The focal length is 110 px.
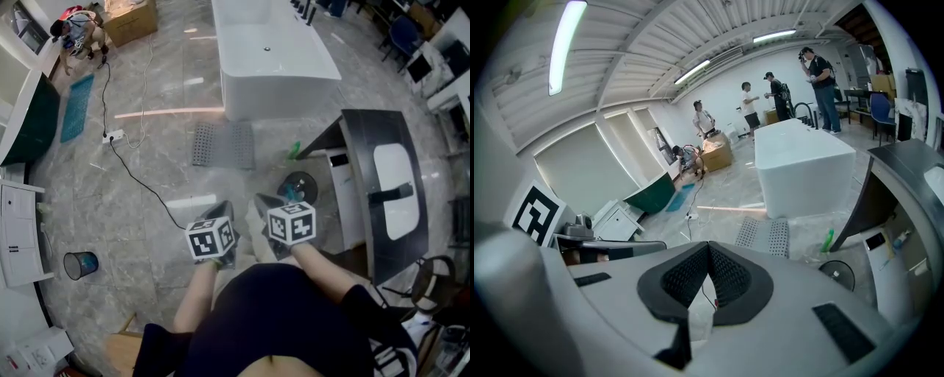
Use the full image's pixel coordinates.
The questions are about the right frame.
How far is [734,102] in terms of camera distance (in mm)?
3334

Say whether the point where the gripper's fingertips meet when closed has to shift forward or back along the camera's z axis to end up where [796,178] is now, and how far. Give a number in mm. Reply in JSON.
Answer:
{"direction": "forward", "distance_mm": 545}

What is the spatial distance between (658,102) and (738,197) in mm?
4404

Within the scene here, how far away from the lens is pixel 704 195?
1939 millimetres

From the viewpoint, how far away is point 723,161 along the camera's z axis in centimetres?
245.0

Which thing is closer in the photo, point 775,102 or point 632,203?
point 632,203

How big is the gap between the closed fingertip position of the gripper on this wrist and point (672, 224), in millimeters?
1769

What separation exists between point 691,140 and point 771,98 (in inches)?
132.35

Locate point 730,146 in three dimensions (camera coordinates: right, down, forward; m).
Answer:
(0.552, -1.090, 2.769)

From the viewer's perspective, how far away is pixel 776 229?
2.856 ft

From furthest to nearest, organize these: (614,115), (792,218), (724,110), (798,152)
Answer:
(724,110), (614,115), (792,218), (798,152)

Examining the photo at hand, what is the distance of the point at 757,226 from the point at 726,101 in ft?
13.97

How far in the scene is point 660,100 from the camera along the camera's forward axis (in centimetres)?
338.9

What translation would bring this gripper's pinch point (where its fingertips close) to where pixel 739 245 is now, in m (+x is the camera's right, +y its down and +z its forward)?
(0.287, 0.471, 0.821)

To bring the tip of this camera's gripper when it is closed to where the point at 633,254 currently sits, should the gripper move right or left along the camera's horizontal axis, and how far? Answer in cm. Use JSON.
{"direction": "left", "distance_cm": 7.9}

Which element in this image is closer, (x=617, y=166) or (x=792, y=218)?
(x=792, y=218)

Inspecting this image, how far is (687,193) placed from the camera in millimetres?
2321

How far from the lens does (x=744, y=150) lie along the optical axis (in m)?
2.78

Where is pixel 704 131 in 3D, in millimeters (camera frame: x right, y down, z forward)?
(-128, -1590, 2929)

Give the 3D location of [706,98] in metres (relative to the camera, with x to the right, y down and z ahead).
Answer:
(-0.088, -3.377, 3.526)

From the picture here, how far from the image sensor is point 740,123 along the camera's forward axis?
3.72 m

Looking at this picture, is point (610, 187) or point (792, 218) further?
point (610, 187)

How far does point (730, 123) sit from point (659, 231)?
13.629 feet

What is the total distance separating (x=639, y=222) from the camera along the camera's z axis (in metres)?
2.29

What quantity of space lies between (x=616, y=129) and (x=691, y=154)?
210.3 centimetres

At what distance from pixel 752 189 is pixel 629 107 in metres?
3.81

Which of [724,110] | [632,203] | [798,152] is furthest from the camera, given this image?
[724,110]
